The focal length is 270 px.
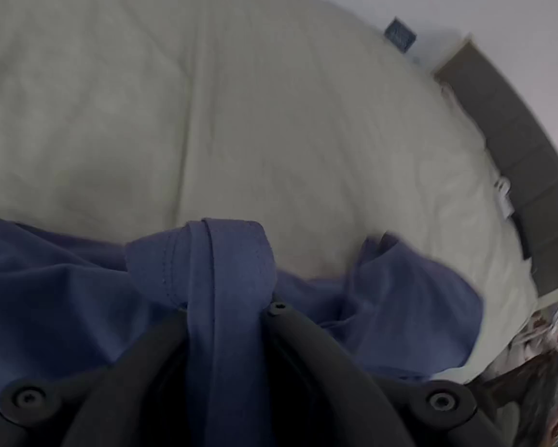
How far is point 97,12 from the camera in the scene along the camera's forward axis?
168 mm

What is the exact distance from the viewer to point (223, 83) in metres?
0.229

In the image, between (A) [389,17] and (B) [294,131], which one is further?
(A) [389,17]

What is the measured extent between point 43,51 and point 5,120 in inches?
2.98

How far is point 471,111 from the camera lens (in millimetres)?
949

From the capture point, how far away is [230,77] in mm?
238

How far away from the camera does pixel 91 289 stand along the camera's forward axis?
0.115m

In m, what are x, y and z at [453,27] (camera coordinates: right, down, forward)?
(0.931, -0.907, 0.962)

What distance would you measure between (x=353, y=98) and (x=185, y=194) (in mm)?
329

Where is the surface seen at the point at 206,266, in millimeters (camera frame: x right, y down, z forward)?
(-24, 15, 89)

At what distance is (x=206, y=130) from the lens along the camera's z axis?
19.8 centimetres

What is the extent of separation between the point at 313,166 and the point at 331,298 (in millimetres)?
130

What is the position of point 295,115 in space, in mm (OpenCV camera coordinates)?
(19, -113, 273)

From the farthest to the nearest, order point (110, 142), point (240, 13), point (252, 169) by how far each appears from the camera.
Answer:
point (240, 13) → point (252, 169) → point (110, 142)

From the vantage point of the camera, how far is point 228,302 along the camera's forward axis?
8.5 centimetres

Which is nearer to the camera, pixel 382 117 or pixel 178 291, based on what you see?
pixel 178 291

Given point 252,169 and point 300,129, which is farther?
point 300,129

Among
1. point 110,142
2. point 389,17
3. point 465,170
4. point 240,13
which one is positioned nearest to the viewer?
point 110,142

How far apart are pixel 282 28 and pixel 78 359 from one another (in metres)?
0.476

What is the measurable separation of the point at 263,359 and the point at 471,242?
530mm

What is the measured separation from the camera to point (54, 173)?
12.0cm

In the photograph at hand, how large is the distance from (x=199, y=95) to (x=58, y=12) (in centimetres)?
17.2

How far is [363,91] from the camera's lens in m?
0.424
